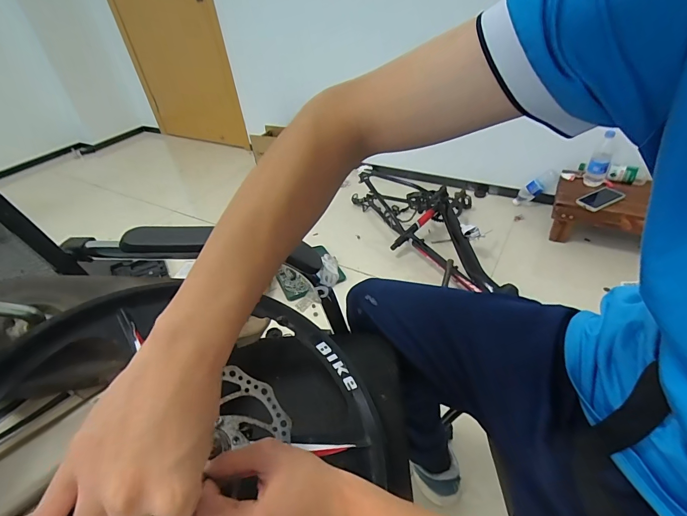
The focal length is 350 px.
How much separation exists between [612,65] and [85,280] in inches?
21.55

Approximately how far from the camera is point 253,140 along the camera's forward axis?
1.964 meters

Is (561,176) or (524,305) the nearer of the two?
(524,305)

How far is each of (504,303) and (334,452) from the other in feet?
1.068

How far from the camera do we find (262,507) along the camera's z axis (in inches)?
9.35

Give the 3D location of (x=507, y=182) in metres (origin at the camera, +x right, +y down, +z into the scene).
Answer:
(0.765, -0.352, 1.636)

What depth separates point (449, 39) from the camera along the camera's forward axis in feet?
0.859

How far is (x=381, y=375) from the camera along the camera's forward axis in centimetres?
52.2

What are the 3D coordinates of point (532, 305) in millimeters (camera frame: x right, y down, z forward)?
(281, 71, 523)

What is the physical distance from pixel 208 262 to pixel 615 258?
1539mm

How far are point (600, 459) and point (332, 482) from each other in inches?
11.61

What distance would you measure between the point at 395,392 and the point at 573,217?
1174 millimetres

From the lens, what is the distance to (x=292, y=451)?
0.935 feet

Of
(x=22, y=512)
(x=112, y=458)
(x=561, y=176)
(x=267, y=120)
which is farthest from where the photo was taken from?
(x=267, y=120)

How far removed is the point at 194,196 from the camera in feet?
5.778

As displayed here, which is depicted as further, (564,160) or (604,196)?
(564,160)

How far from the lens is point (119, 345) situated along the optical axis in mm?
375

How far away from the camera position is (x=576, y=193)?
4.560 ft

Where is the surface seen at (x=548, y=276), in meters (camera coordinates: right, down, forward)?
(0.778, 0.069, 1.336)

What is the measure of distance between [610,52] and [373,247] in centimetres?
150.2

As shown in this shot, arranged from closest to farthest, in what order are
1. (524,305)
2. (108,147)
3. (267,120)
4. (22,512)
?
1. (22,512)
2. (524,305)
3. (267,120)
4. (108,147)

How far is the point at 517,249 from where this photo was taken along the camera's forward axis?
1.443m
